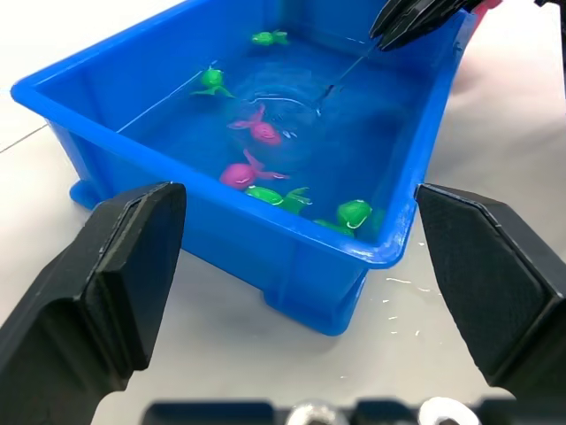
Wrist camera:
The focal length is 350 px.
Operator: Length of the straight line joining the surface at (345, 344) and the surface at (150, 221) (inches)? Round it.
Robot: 6
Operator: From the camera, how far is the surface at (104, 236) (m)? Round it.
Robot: 0.06
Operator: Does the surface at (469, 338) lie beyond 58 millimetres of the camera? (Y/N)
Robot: Y
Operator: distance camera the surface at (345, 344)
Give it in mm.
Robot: 182
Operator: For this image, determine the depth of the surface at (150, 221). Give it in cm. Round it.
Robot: 7
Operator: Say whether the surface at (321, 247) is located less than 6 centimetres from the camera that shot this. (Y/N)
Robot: N
